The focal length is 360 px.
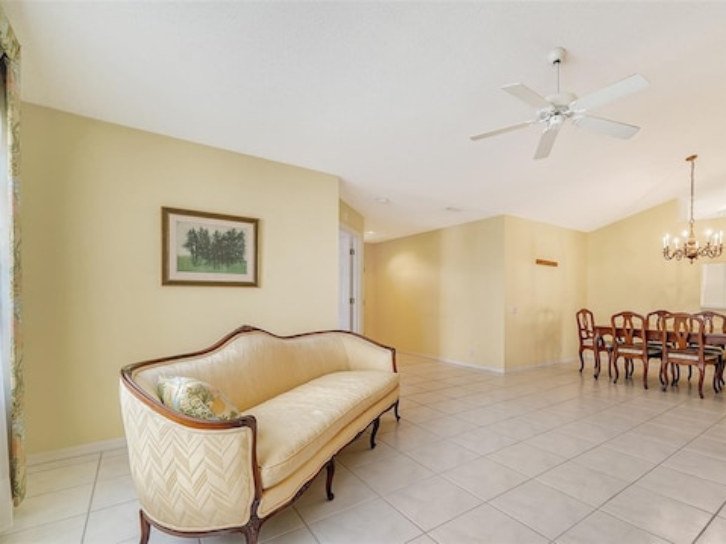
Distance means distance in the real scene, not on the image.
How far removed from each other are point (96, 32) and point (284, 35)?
103cm

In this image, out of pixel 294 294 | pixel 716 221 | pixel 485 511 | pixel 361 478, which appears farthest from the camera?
pixel 716 221

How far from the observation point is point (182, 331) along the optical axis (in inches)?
132

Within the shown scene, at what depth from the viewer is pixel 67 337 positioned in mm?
3003

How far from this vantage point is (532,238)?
5.86m

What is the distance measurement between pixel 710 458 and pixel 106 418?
4.64 m

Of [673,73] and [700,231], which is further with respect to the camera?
[700,231]

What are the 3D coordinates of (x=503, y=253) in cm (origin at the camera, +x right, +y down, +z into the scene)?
(224, -29, 546)

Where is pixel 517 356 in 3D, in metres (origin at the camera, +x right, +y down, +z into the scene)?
(2.53, 1.37, 5.60)

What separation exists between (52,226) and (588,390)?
5684 millimetres

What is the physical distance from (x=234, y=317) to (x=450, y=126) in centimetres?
265

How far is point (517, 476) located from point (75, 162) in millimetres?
3937

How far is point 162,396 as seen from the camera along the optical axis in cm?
201

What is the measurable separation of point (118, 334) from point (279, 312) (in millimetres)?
1259

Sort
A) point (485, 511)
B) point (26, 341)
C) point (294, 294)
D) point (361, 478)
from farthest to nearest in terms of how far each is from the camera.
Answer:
point (294, 294) > point (26, 341) > point (361, 478) > point (485, 511)

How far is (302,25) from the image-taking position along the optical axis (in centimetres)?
220

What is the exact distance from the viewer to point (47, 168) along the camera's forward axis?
2.98 m

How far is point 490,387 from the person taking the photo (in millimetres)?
4660

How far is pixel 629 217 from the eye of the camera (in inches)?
240

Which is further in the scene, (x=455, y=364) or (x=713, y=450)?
(x=455, y=364)

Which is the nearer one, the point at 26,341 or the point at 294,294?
the point at 26,341

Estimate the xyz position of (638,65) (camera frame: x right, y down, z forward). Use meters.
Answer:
(2.08, -1.55, 2.48)

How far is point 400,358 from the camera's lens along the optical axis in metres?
6.98
